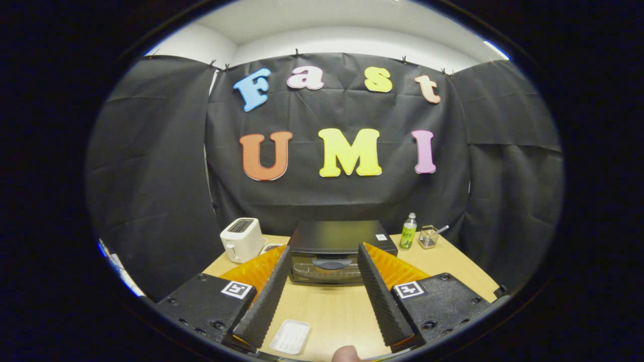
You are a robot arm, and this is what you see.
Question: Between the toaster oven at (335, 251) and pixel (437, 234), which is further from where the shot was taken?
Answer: pixel (437, 234)

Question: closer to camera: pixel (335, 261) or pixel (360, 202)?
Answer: pixel (335, 261)

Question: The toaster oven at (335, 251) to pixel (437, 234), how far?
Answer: around 555 millimetres

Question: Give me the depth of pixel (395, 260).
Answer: around 104 millimetres

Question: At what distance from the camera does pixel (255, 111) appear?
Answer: around 832 millimetres

